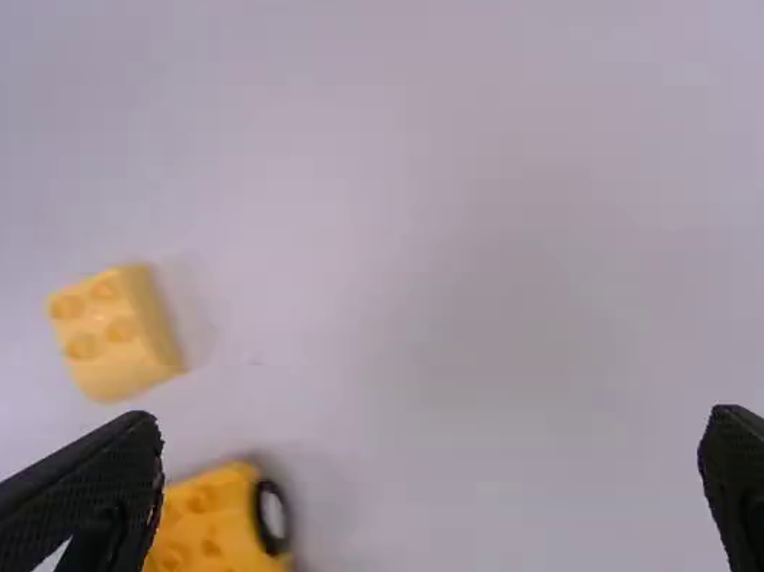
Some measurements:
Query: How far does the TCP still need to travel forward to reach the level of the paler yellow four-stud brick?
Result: around 10.4 cm
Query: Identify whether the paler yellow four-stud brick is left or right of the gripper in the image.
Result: left
